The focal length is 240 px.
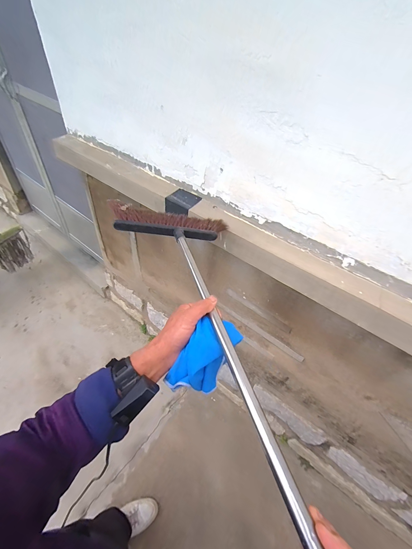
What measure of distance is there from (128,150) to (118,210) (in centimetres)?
45.3

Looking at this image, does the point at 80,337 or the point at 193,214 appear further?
the point at 80,337

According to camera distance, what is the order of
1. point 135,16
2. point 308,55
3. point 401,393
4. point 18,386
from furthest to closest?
point 18,386 → point 401,393 → point 135,16 → point 308,55

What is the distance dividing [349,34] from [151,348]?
60.6 cm

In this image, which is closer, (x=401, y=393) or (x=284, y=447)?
(x=401, y=393)

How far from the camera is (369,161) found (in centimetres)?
48.1

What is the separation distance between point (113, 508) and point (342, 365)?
1116mm

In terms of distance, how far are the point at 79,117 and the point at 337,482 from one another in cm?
202.6

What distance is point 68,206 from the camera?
77.27 inches

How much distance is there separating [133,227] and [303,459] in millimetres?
1426

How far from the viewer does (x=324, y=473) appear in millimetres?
1199

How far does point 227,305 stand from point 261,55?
2.589ft

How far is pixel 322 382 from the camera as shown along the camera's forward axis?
3.073ft

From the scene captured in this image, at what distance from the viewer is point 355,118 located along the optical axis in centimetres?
46.1

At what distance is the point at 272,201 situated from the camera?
647 mm

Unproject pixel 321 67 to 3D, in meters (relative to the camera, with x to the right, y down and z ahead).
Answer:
(0.209, -0.375, 0.444)

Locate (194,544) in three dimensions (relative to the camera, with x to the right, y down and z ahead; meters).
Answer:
(-0.048, 1.145, 1.040)

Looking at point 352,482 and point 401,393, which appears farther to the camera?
point 352,482

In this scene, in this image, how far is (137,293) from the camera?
159.1 centimetres

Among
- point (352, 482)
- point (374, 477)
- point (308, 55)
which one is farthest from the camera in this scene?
point (352, 482)

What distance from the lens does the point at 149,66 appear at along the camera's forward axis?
26.87 inches

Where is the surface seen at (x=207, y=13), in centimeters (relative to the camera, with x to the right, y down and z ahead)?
(0.3, -56.6, 53.1)

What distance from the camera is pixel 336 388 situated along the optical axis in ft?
2.967
